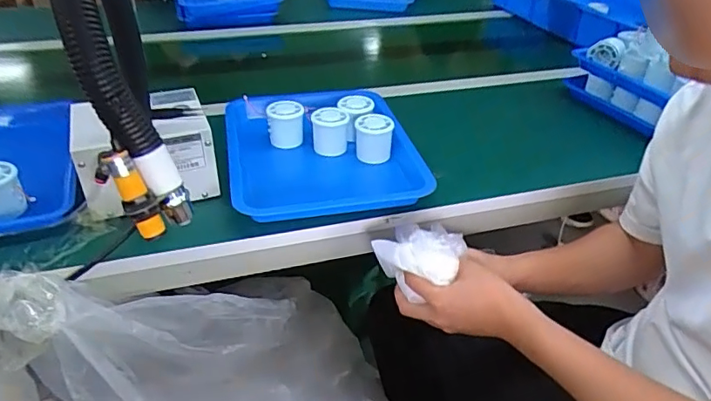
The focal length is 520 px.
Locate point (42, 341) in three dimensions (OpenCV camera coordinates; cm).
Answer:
(-33.2, 14.9, 54.8)

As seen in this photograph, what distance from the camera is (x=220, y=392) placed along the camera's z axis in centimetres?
70.4

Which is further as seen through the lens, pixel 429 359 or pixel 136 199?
pixel 429 359

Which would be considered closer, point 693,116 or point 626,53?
point 693,116

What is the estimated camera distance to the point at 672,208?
0.614 metres

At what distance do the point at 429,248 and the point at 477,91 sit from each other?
0.547m

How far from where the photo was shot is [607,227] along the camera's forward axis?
27.68 inches

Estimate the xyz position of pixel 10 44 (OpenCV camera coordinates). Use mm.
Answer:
(-669, -304, 1004)

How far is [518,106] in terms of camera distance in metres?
1.042

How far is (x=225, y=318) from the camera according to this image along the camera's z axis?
625 mm

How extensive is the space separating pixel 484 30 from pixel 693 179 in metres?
0.941

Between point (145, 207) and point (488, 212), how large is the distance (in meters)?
0.485

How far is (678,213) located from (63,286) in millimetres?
694

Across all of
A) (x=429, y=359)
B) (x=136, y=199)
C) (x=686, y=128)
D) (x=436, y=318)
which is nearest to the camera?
(x=136, y=199)

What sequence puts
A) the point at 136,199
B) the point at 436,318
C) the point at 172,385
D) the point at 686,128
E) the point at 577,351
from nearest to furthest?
1. the point at 136,199
2. the point at 577,351
3. the point at 436,318
4. the point at 686,128
5. the point at 172,385

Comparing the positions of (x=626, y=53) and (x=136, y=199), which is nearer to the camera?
(x=136, y=199)

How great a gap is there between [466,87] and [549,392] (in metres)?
0.562

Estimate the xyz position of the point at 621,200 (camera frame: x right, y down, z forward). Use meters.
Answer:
(0.397, 0.001, 0.771)

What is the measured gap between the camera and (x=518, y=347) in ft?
1.727

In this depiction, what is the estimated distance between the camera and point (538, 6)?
4.532 feet

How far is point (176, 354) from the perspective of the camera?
0.618m

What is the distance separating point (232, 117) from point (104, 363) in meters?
0.438

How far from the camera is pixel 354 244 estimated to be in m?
0.674
